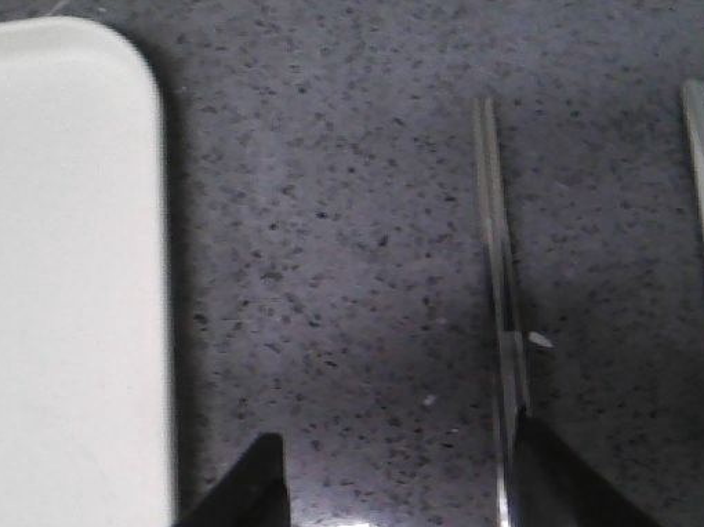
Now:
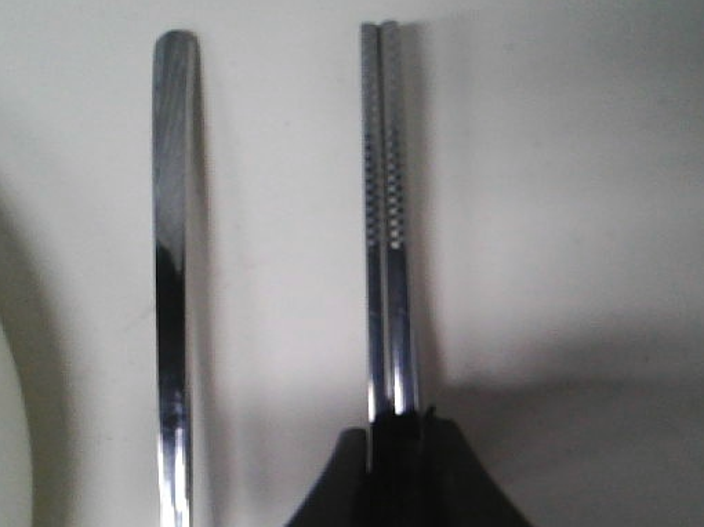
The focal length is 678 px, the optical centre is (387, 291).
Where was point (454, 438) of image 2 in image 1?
on the gripper
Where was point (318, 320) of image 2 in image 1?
out of view
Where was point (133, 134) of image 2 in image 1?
out of view
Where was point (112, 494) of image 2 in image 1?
out of view
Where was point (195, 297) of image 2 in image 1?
out of view
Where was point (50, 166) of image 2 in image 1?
out of view
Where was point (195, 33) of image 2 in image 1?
out of view
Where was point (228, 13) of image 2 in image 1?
out of view
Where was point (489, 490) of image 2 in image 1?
on the gripper
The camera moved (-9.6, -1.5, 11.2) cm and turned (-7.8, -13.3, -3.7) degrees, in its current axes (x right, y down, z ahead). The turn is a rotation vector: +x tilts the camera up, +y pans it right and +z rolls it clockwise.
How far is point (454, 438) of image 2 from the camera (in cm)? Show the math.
Same point in image 1: it moves with the camera, so can't triangulate
Depth by eye ≈ 10.7 cm
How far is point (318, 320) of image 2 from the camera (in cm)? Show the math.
Same point in image 1: out of view, so can't triangulate
Depth by eye ≈ 13.8 cm
